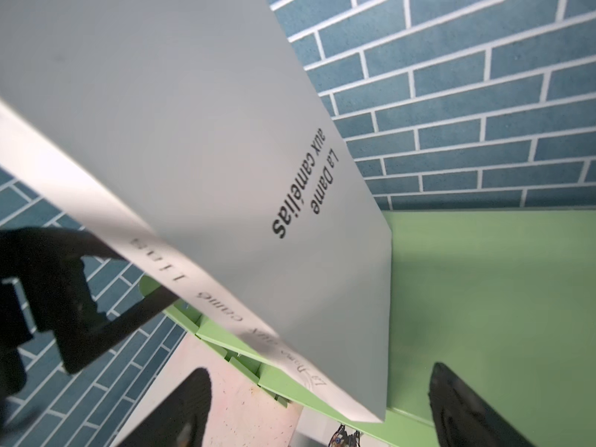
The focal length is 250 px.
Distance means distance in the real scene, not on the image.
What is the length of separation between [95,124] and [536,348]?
251 millimetres

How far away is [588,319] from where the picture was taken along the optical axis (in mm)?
154

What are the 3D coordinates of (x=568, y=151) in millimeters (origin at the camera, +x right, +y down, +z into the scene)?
(376, -94, 329)

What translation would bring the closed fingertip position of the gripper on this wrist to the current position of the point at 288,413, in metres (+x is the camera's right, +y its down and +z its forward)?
(-0.022, 0.272, 0.359)

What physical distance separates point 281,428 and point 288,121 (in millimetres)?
492

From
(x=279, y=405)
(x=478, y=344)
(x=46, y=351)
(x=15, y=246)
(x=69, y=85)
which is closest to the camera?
(x=69, y=85)

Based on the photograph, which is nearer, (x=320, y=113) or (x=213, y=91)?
(x=213, y=91)

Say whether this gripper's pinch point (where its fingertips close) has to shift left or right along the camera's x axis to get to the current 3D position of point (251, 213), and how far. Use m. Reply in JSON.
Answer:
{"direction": "left", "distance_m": 0.025}

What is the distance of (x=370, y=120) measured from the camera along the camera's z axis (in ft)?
1.40

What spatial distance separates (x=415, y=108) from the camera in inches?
15.02

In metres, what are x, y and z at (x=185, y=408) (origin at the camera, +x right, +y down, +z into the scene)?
(-0.034, 0.053, 0.077)

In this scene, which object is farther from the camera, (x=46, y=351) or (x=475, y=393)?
(x=46, y=351)

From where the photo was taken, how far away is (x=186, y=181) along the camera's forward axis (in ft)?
0.29

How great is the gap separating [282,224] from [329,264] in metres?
0.04

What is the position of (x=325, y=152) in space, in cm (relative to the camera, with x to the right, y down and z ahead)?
(2.0, -4.6, 17.8)

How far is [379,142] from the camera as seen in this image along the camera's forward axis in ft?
1.45

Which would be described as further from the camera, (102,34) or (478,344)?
(478,344)

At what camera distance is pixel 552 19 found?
265 mm

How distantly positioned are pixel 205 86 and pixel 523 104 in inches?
16.10

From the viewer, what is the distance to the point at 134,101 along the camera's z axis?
0.08 meters

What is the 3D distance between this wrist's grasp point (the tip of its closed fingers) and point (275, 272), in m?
0.04

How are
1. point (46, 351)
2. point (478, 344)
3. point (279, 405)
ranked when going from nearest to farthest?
point (478, 344) → point (279, 405) → point (46, 351)

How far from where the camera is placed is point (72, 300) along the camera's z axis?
0.11 m

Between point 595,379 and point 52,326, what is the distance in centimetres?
28.2

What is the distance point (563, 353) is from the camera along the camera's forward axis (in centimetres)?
14.7

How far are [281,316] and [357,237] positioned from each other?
100mm

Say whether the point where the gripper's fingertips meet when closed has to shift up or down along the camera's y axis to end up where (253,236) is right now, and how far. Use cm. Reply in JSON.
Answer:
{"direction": "up", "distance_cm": 4.9}
